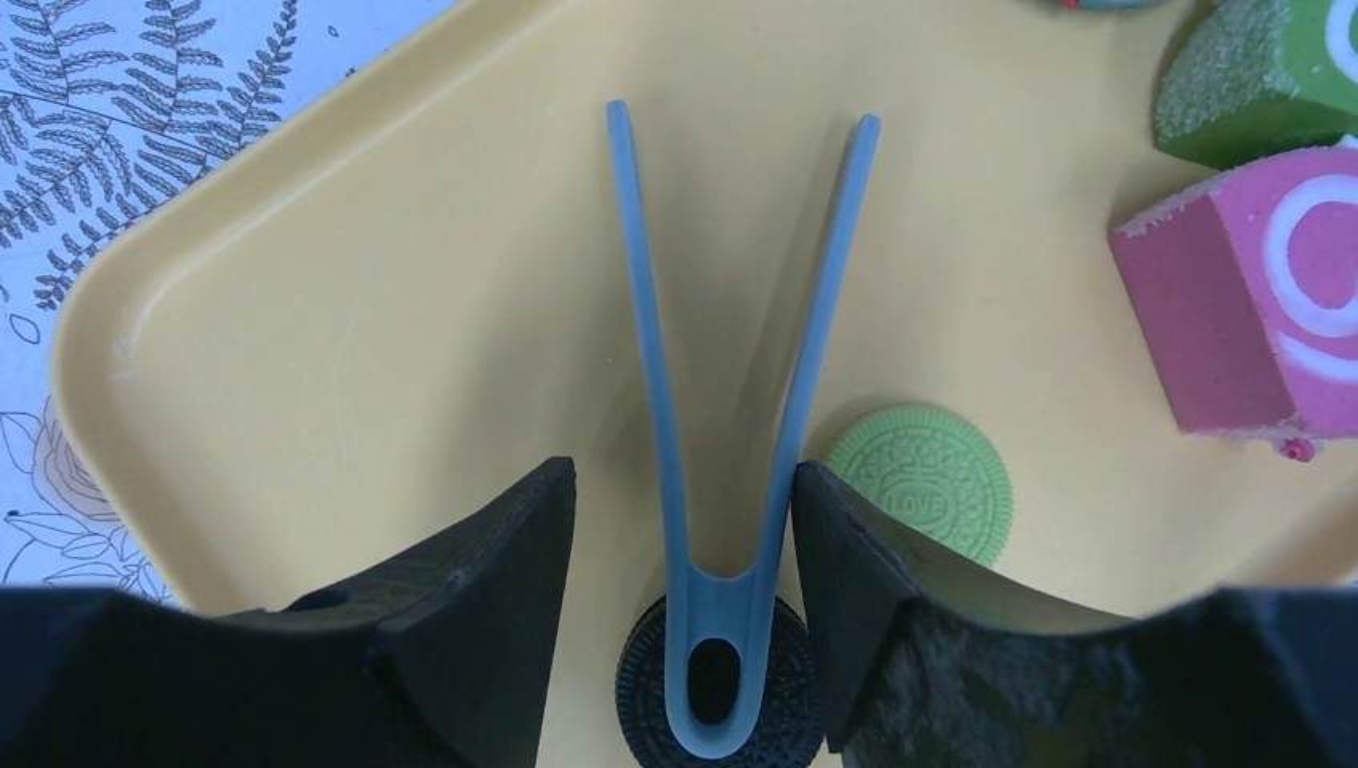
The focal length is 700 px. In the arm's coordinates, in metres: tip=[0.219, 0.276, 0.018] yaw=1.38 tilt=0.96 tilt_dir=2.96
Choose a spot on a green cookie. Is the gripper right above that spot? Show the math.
Green cookie: at (916, 460)
Where the gripper would land: (682, 476)
Gap right in the image ≈ 0.052 m
Gap up in the image ≈ 0.003 m
Image right, in the arm's axes = (cos(yaw), sin(yaw)) = (cos(1.38), sin(1.38)) = (0.190, 0.982)
Image up, in the arm's axes = (-sin(yaw), cos(yaw)) = (-0.982, 0.190)
Move = gap right × image right + gap up × image up = 0.052 × (0.190, 0.982) + 0.003 × (-0.982, 0.190) = (0.007, 0.052) m
New position = tip + move = (0.219, 0.276) + (0.007, 0.052) = (0.226, 0.328) m
Length of the move = √(0.007² + 0.052²) = 0.052 m
Lined up (within 0.02 m)? 0.052 ≥ 0.02, so no
